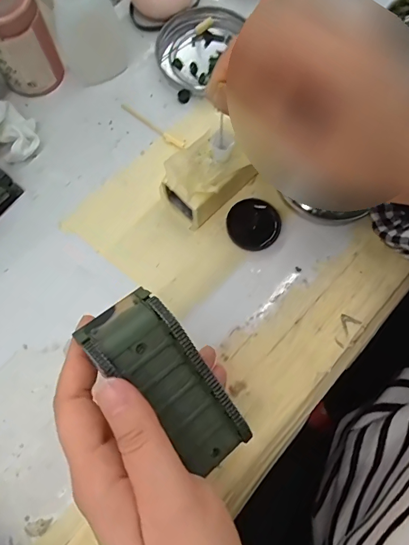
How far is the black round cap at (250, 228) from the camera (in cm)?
27.7
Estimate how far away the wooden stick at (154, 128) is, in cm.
29.9
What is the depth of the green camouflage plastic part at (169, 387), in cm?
20.5
